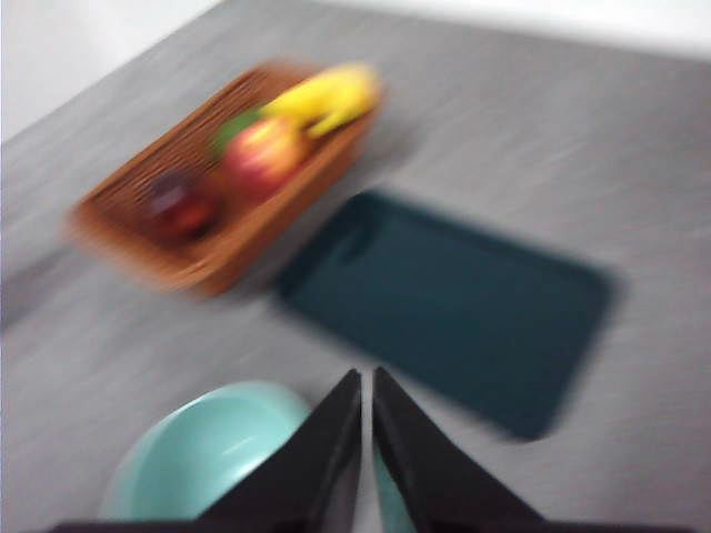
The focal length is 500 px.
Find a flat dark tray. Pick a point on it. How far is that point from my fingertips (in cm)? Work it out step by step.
Where the fingertips would meet: at (368, 385), depth ≈ 12.3 cm
Flat dark tray: at (456, 305), depth ≈ 41.7 cm
Forward = object depth − fingertip depth = 41.7 − 12.3 = 29.4 cm
Right of the fingertips ≈ 7.5 cm
Down from the fingertips ≈ 0.5 cm
Distance = √(forward² + right² + down²) = √(29.4² + 7.5² + 0.5²) = 30.3 cm
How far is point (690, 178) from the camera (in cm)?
47.2
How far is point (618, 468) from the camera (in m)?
0.323
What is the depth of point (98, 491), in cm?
36.6
